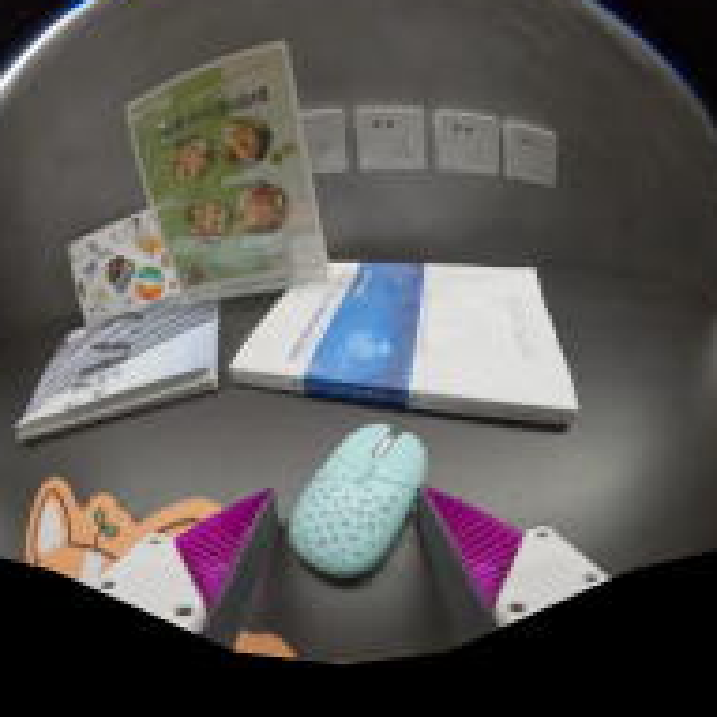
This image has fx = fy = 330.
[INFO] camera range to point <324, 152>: 14 inches
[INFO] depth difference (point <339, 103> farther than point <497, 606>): 10 inches
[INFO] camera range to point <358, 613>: 6 inches
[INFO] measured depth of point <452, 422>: 10 inches
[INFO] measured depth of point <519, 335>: 11 inches
